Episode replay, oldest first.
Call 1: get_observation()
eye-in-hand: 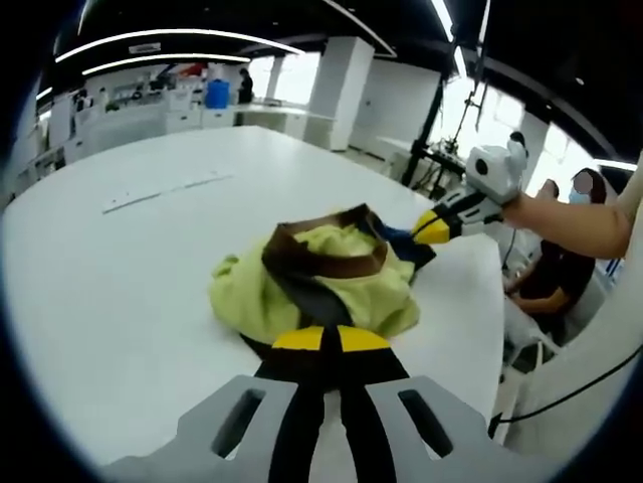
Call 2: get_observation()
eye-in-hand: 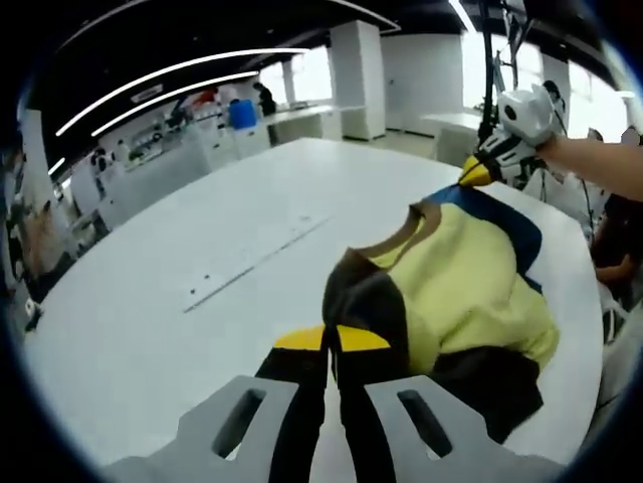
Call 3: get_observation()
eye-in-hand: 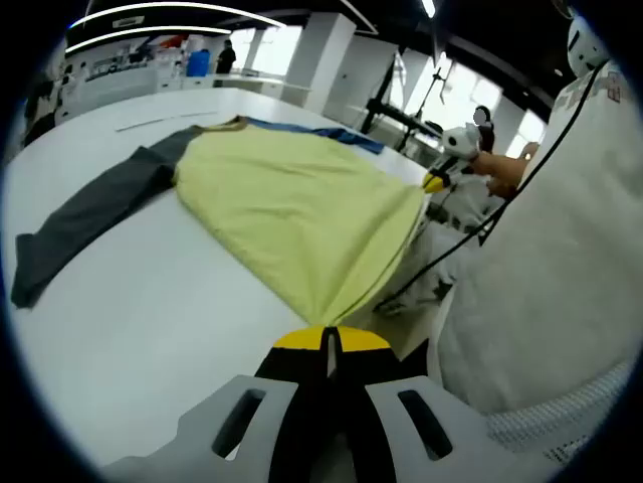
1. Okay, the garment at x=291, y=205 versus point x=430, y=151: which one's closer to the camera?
The garment at x=291, y=205
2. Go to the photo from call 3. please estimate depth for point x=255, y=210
20.1 cm
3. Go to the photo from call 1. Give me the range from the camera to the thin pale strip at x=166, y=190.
29.8 cm
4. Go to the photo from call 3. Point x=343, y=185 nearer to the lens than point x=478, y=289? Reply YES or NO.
NO
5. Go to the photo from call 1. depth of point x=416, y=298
24.7 cm
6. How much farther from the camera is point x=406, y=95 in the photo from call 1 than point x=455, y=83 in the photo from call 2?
83.8 cm
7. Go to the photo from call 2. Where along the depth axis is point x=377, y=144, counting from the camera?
349.5 cm
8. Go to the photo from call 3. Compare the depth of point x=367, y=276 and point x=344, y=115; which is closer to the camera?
Point x=367, y=276
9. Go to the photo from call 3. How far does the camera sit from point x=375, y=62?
331.1 cm
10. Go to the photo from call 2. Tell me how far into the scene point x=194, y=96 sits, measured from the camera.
405.7 cm
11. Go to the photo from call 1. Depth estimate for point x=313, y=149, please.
73.2 cm
